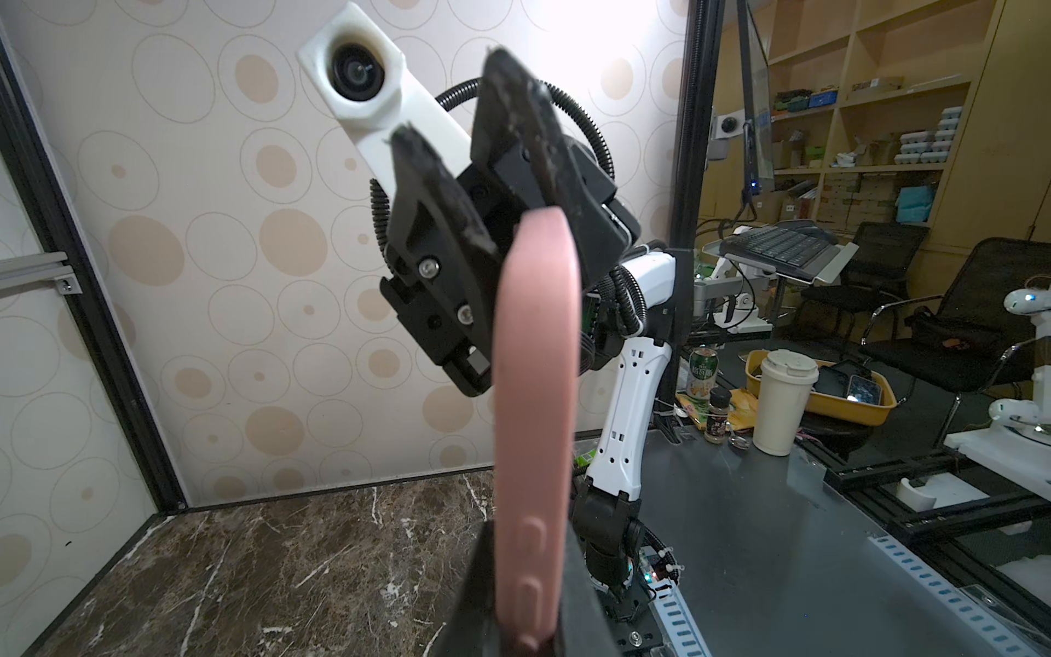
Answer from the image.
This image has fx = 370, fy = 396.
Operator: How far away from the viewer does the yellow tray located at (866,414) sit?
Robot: 987mm
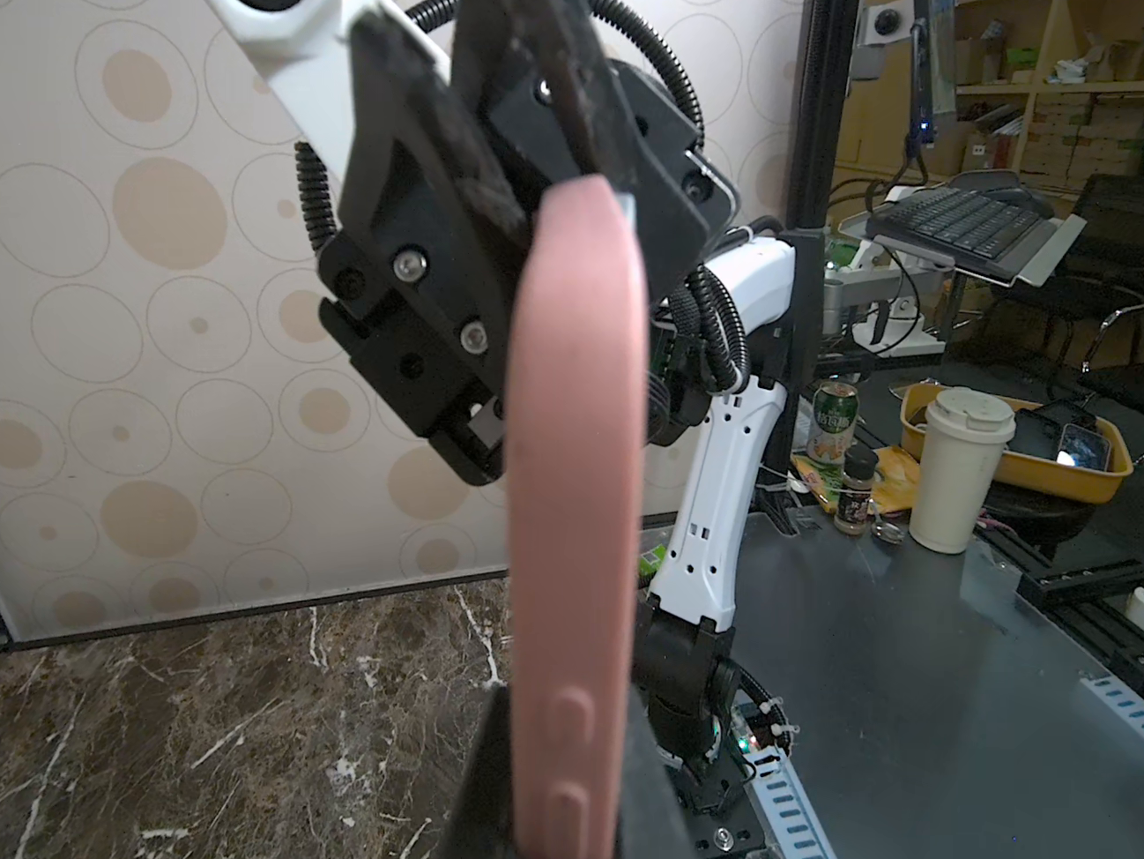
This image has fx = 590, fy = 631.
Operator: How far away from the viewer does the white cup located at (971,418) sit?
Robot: 700mm
